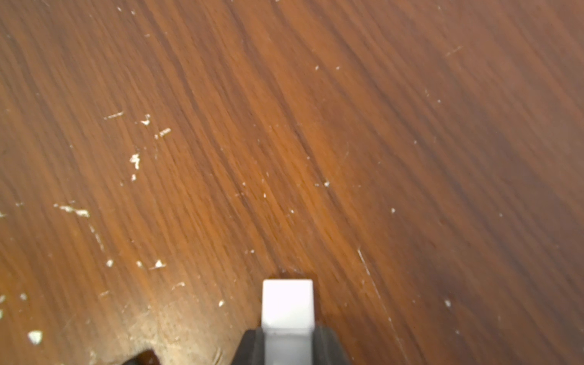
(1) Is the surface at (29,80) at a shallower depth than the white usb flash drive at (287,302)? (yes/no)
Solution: No.
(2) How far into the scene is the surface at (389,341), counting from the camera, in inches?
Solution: Roughly 3.7 inches.
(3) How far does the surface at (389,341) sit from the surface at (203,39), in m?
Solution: Roughly 0.148 meters.
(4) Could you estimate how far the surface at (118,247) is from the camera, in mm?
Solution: Roughly 101 millimeters.
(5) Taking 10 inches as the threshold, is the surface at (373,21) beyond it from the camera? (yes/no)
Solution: No.
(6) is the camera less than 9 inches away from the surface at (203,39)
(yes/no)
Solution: Yes.
